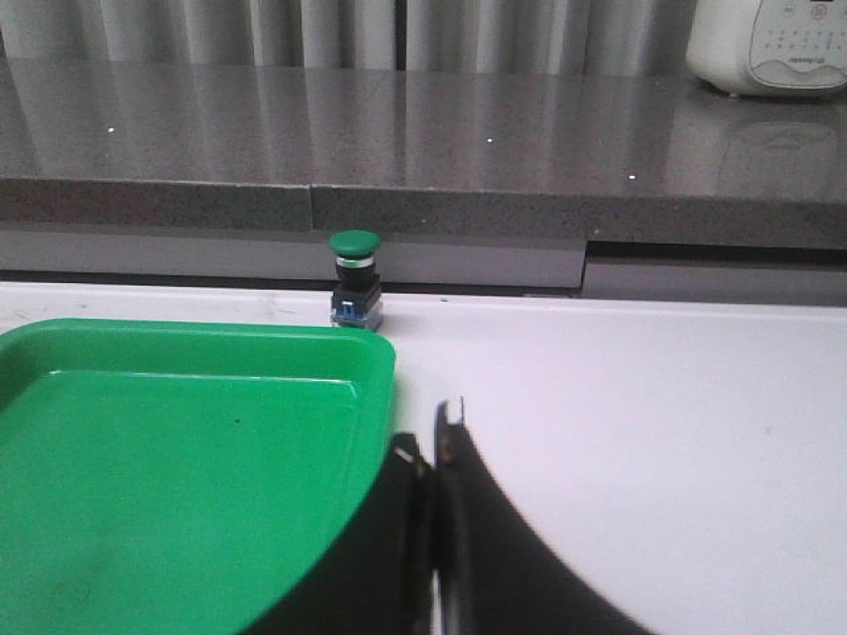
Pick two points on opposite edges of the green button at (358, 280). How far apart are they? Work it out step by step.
Physical size ≈ 3.2 cm
Edge pixels: (337, 281), (380, 279)
Size in pixels = √((380 − 337)² + (281 − 279)²) = 43 px
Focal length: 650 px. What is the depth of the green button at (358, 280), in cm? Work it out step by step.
Depth = focal length × physical size / size in pixels = 650 × 3.2 / 43 = 48.4 cm
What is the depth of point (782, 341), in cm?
49.7
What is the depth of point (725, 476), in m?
0.37
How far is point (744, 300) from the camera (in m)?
0.56
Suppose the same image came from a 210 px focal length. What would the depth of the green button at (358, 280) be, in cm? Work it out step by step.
Depth = focal length × physical size / size in pixels = 210 × 3.2 / 43 = 15.6 cm
